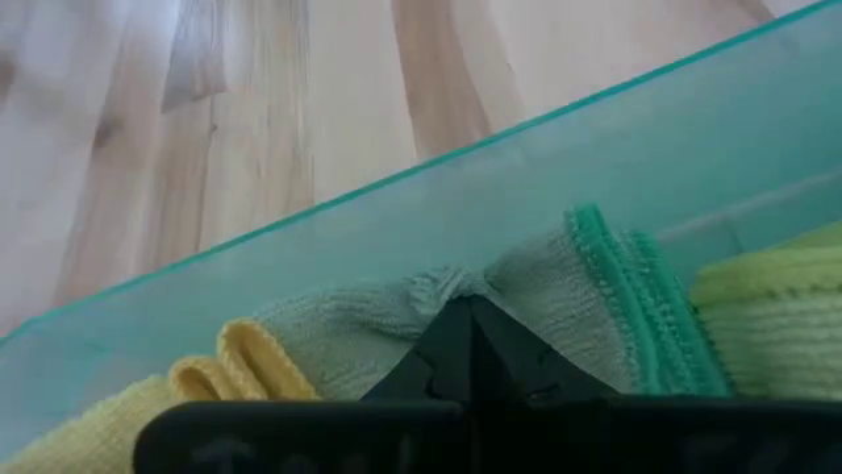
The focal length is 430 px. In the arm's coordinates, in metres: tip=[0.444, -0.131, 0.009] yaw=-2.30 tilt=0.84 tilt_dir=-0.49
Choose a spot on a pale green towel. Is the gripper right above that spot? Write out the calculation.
Pale green towel: at (442, 282)
Where the gripper would land: (474, 330)
Offset right in the image ≈ -0.005 m
Offset up in the image ≈ 0.008 m
Image right, in the arm's axes = (cos(yaw), sin(yaw)) = (cos(-2.30), sin(-2.30)) = (-0.666, -0.746)
Image up, in the arm's axes = (-sin(yaw), cos(yaw)) = (0.746, -0.666)
Move = offset right · image right + offset up · image up = -0.005 · (-0.666, -0.746) + 0.008 · (0.746, -0.666) = (0.009, -0.002) m
New position = tip + move = (0.444, -0.131) + (0.009, -0.002) = (0.453, -0.133) m
Distance to move = √(0.009² + (-0.002)²) = 0.009 m
Lined up (within 0.02 m)? 0.009 < 0.02, so yes
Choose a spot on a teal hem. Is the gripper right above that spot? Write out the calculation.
Teal hem: at (622, 294)
Where the gripper would land: (474, 330)
Offset right in the image ≈ 0.039 m
Offset up in the image ≈ 0.003 m
Image right, in the arm's axes = (cos(yaw), sin(yaw)) = (cos(-2.30), sin(-2.30)) = (-0.666, -0.746)
Image up, in the arm's axes = (-sin(yaw), cos(yaw)) = (0.746, -0.666)
Move = offset right · image right + offset up · image up = 0.039 · (-0.666, -0.746) + 0.003 · (0.746, -0.666) = (-0.024, -0.031) m
New position = tip + move = (0.444, -0.131) + (-0.024, -0.031) = (0.420, -0.162) m
Distance to move = √((-0.024)² + (-0.031)²) = 0.039 m
Lined up (within 0.02 m)? 0.039 ≥ 0.02, so no
